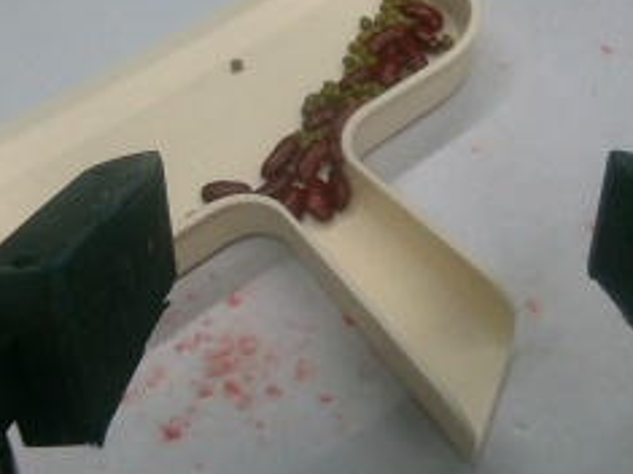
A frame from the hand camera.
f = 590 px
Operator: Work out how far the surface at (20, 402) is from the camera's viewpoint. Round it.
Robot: 8 centimetres
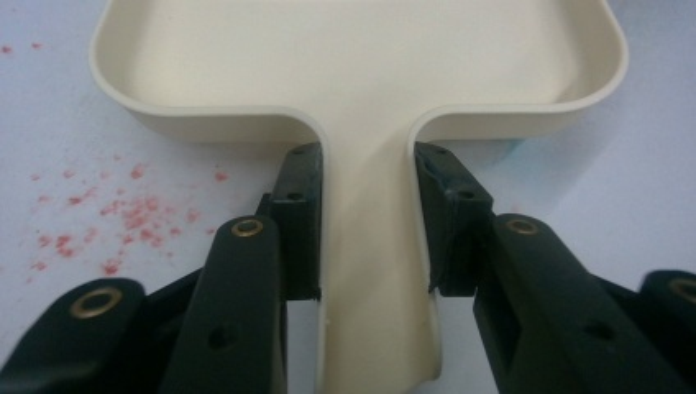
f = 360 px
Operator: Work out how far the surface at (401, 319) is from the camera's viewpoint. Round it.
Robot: 10 centimetres
